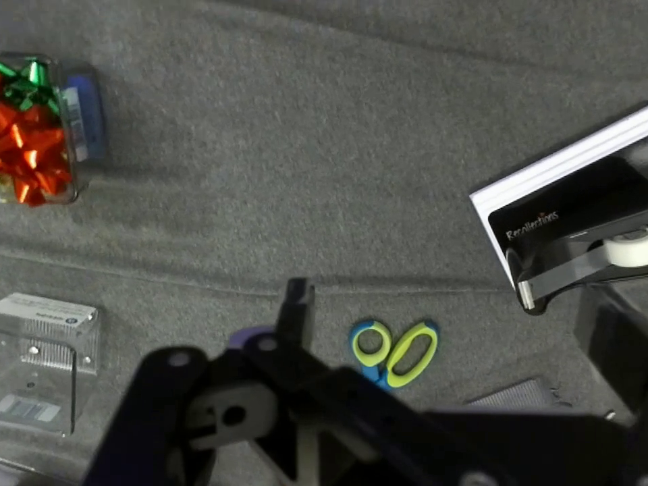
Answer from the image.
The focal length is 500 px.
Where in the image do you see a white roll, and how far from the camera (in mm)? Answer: <635, 248>, 364 millimetres
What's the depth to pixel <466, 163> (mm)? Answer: 432 millimetres
